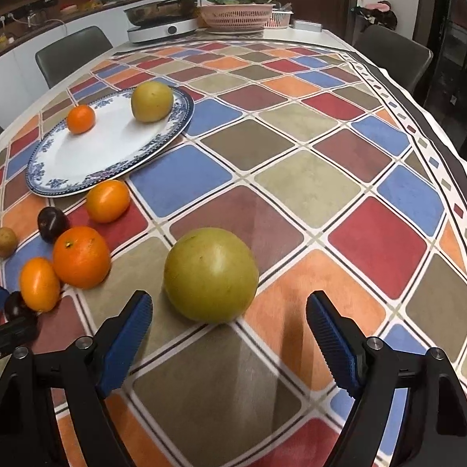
Input: If the column index for the yellow-green fruit at (x=211, y=272) were accidentally copied from the orange at (x=82, y=263), would it be too small or too large, with columns numbered left to right?
Output: too small
Input: Suppose the image were accidentally flipped left-to-right. On which side of centre would the blue-rimmed plate at (x=66, y=163) then be, left or right?
Output: right
Input: Suppose the orange at (x=82, y=263) was accidentally set down in the yellow-green fruit at (x=211, y=272)'s spot. To return it, should it go right or left in this view?
Output: left
